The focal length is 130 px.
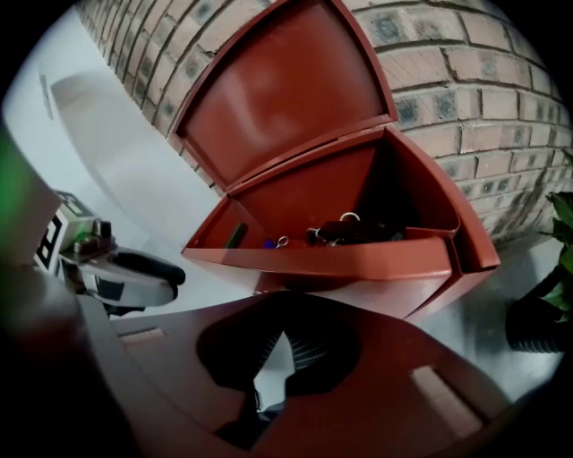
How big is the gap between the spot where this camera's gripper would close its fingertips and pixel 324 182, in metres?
0.182

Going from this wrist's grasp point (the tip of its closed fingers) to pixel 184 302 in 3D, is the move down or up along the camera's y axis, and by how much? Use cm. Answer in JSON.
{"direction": "down", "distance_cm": 16.6}

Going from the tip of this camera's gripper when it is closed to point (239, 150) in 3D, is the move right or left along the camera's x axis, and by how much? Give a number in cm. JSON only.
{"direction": "left", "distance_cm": 8.1}

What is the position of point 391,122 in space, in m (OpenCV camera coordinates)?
(0.128, -0.124, 0.112)

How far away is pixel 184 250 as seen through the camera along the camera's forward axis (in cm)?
20.3

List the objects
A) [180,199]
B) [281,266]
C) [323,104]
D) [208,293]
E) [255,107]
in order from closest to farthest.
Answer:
[281,266], [323,104], [255,107], [180,199], [208,293]

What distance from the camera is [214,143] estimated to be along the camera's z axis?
0.235m

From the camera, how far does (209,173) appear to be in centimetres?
29.6

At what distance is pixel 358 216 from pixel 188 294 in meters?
0.473

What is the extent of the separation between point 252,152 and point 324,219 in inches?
7.82

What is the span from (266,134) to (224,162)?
0.129 metres

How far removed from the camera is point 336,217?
269 millimetres

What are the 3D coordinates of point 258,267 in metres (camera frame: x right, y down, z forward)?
(-0.020, 0.033, 0.099)

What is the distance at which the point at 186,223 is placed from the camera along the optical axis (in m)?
0.298

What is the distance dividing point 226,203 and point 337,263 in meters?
0.293

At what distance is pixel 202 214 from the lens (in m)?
0.334

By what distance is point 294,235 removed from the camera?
0.367m

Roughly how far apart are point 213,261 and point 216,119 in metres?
0.247

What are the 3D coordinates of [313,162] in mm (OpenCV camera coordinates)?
(44, -98, 195)

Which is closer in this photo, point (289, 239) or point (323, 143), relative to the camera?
point (323, 143)

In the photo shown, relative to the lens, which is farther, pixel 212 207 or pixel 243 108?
pixel 212 207

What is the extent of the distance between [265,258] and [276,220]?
0.244m

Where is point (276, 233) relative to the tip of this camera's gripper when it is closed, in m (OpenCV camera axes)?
(-0.019, -0.030, 0.279)

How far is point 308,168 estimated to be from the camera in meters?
0.206

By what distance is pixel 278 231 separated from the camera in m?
0.375

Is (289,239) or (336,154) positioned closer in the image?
(336,154)

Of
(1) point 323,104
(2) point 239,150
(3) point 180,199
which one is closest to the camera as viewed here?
(1) point 323,104
